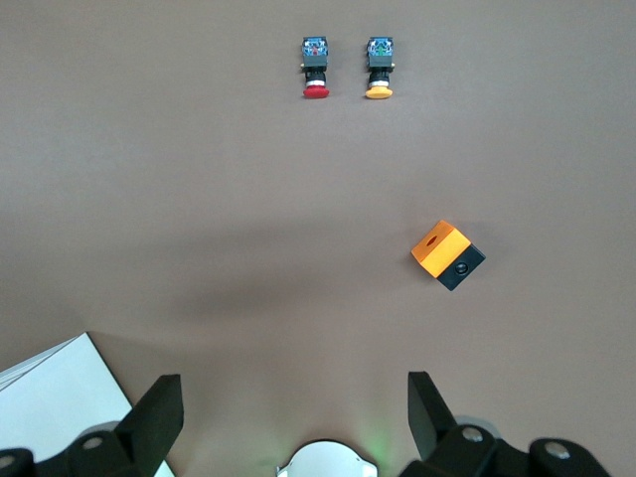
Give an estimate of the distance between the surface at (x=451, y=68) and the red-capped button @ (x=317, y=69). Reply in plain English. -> My estimate is 198 mm.
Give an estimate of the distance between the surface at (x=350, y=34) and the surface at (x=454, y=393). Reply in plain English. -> My estimate is 621 mm.
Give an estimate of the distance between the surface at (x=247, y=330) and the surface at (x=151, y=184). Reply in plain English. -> My estimate is 295 mm.
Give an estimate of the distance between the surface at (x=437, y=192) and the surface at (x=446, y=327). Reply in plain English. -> My estimate is 233 mm.
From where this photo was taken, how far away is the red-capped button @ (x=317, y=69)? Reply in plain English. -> I'd estimate 552 mm.
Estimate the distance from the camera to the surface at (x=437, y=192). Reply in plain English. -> It's roughly 606 mm from the lens.
